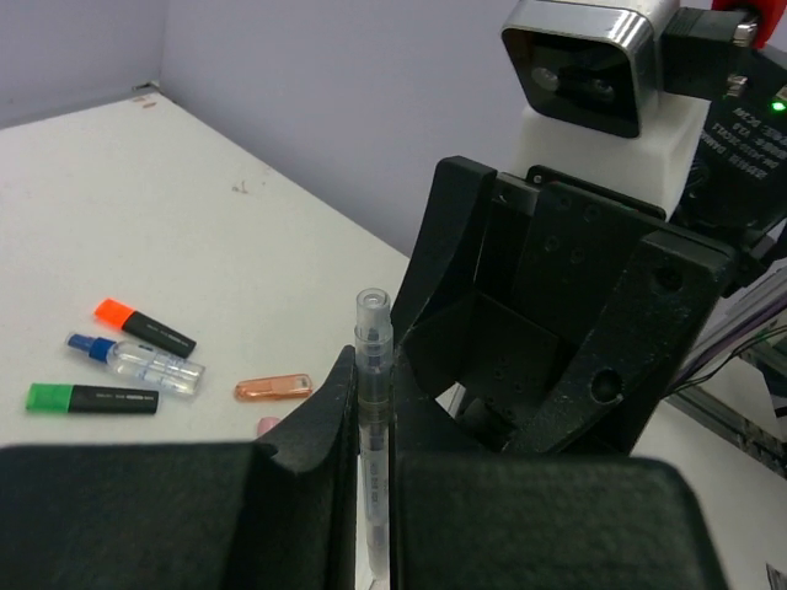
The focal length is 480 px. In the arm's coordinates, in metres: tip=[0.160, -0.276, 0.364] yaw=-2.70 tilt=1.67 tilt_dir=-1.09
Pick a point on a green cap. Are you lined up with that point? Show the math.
Green cap: at (44, 396)
Where the gripper would land, going straight down: below the picture
Error right in the picture ≈ -0.190 m
Error up in the picture ≈ 0.167 m
Picture right, in the arm's axes = (cos(yaw), sin(yaw)) = (cos(-2.70), sin(-2.70)) = (-0.904, -0.427)
Picture up, in the arm's axes = (-sin(yaw), cos(yaw)) = (0.427, -0.904)
Move = error right * picture right + error up * picture up = -0.190 * (-0.904, -0.427) + 0.167 * (0.427, -0.904) = (0.243, -0.070) m
Goal = tip + move = (0.160, -0.276) + (0.243, -0.070) = (0.403, -0.346) m
Length of the move = sqrt(0.243^2 + (-0.070)^2) = 0.253 m
Lined up (within 0.02 m)? 0.253 >= 0.02, so no
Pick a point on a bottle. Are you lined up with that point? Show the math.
Bottle: at (143, 363)
Where the gripper would land, going straight down: below the picture
Error right in the picture ≈ -0.126 m
Error up in the picture ≈ 0.220 m
Picture right, in the arm's axes = (cos(yaw), sin(yaw)) = (cos(-2.70), sin(-2.70)) = (-0.904, -0.427)
Picture up, in the arm's axes = (-sin(yaw), cos(yaw)) = (0.427, -0.904)
Move = error right * picture right + error up * picture up = -0.126 * (-0.904, -0.427) + 0.220 * (0.427, -0.904) = (0.208, -0.145) m
Goal = tip + move = (0.160, -0.276) + (0.208, -0.145) = (0.368, -0.421) m
Length of the move = sqrt(0.208^2 + (-0.145)^2) = 0.254 m
Lined up (within 0.02 m)? 0.254 >= 0.02, so no
